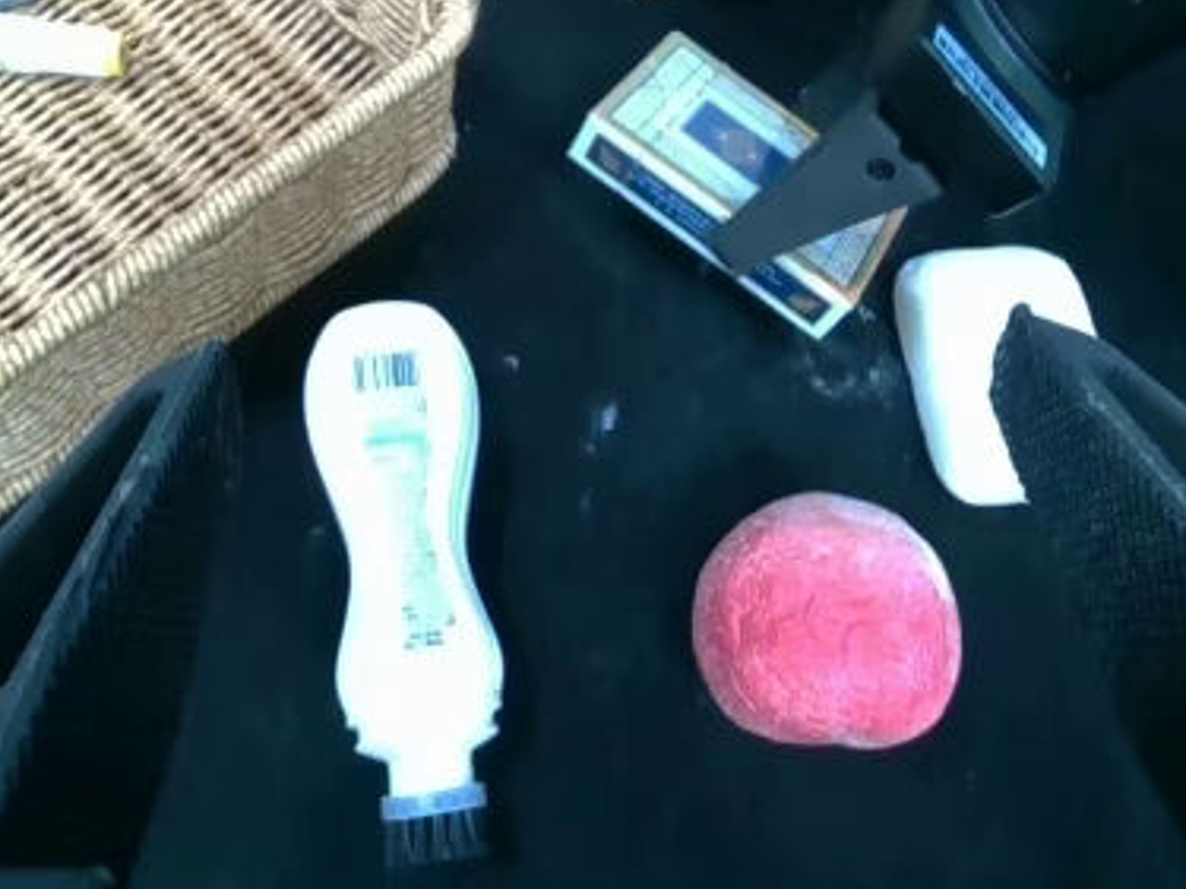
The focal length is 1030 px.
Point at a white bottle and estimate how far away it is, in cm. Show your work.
Location: (387, 368)
Edge pixels: (380, 303), (444, 860)
Apparent span = sqrt((444 - 380)^2 + (860 - 303)^2) = 561 px
Physical span ≈ 14.7 cm
Distance = focal length * physical span / apparent span = 1030 * 14.7 / 561 = 27.0 cm
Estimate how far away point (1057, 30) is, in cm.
23.6
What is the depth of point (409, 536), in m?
0.27
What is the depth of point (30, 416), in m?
0.26
